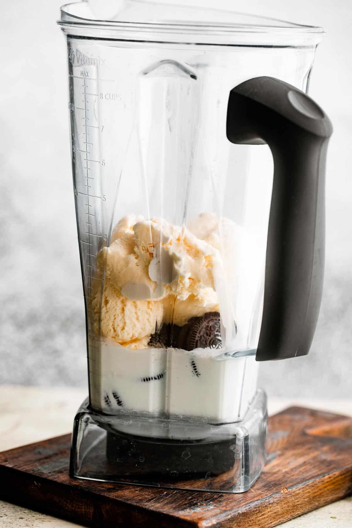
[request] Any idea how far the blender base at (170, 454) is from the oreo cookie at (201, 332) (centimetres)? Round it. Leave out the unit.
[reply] 8
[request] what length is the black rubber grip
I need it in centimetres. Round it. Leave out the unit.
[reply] 17
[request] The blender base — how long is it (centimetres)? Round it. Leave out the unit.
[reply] 13
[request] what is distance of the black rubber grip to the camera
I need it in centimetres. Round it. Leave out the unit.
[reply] 63
